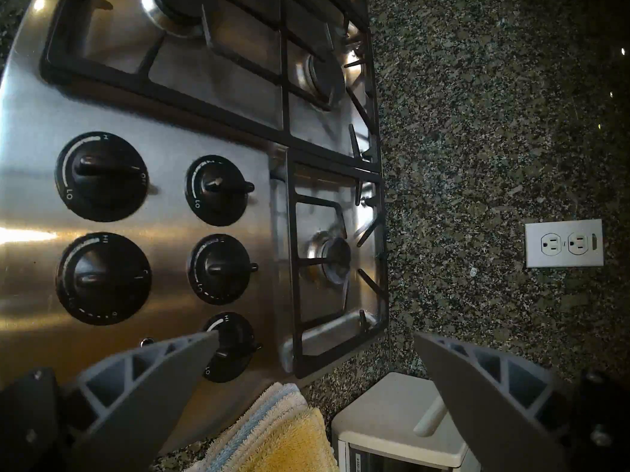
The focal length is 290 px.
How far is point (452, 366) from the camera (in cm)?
8.7
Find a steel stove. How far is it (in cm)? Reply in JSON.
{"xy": [184, 179], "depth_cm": 25.3}
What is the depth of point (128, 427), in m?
0.064
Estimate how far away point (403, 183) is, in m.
0.551
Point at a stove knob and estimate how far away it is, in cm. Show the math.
Position in the image: (104, 272)
Edge pixels: (56, 278), (150, 278)
Span in the image = 150 − 56 = 94 px
Actual span ≈ 6.7 cm
Depth = focal length × actual span / span in the image = 290 × 6.7 / 94 = 20.7 cm
